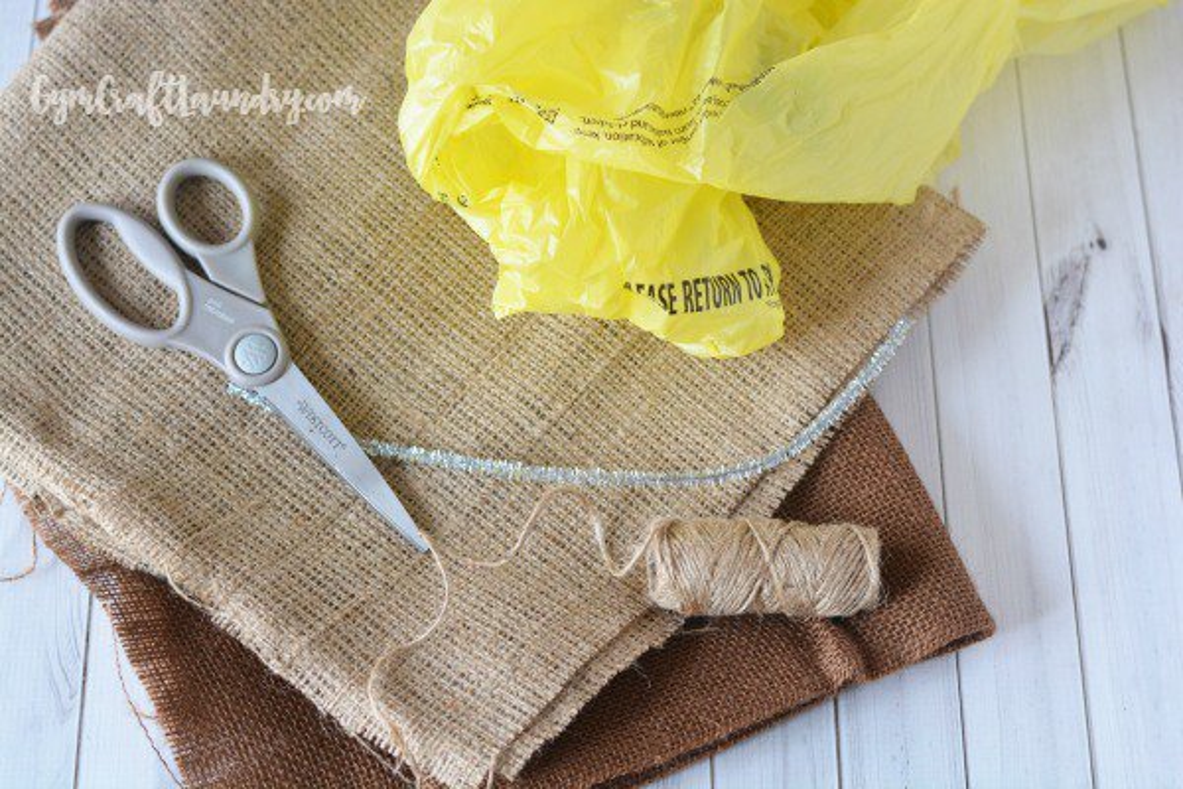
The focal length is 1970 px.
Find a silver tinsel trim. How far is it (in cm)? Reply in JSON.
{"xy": [641, 478], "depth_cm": 88.3}
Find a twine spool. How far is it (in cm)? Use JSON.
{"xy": [762, 569], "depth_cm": 85.7}
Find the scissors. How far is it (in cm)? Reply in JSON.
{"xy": [227, 322], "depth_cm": 85.5}
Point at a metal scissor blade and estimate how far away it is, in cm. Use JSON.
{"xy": [338, 448], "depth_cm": 85.4}
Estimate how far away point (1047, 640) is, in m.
0.91
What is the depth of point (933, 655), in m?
0.90
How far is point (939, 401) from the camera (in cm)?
93.9
